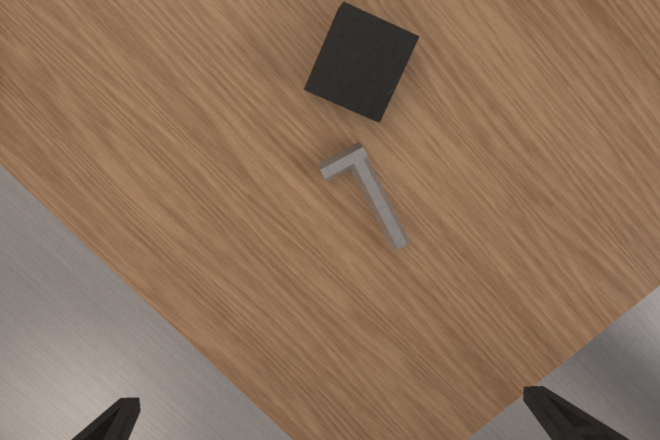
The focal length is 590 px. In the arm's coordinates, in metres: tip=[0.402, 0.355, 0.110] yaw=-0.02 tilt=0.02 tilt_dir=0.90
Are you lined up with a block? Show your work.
Block: at (360, 61)
Where the gripper would land: (310, 280)
Gap right in the picture ≈ 0.021 m
Gap up in the picture ≈ 0.094 m
Picture right, in the arm's axes = (cos(yaw), sin(yaw)) = (cos(-0.02), sin(-0.02)) = (1.000, -0.020)
Picture up, in the arm's axes = (-sin(yaw), cos(yaw)) = (0.020, 1.000)
Move = gap right × picture right + gap up × picture up = 0.021 × (1.000, -0.020) + 0.094 × (0.020, 1.000) = (0.023, 0.094) m
New position = tip + move = (0.402, 0.355) + (0.023, 0.094) = (0.425, 0.449) m
Length of the move = √(0.023² + 0.094²) = 0.097 m
Lined up (within 0.02 m)? 0.097 ≥ 0.02, so no
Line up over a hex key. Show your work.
Hex key: at (369, 190)
Where the gripper would land: (310, 280)
Gap right in the picture ≈ 0.026 m
Gap up in the picture ≈ 0.042 m
Picture right, in the arm's axes = (cos(yaw), sin(yaw)) = (cos(-0.02), sin(-0.02)) = (1.000, -0.020)
Picture up, in the arm's axes = (-sin(yaw), cos(yaw)) = (0.020, 1.000)
Move = gap right × picture right + gap up × picture up = 0.026 × (1.000, -0.020) + 0.042 × (0.020, 1.000) = (0.027, 0.041) m
New position = tip + move = (0.402, 0.355) + (0.027, 0.041) = (0.429, 0.396) m
Length of the move = √(0.027² + 0.041²) = 0.049 m
Lined up to begin with (within 0.02 m)? 0.049 ≥ 0.02, so no
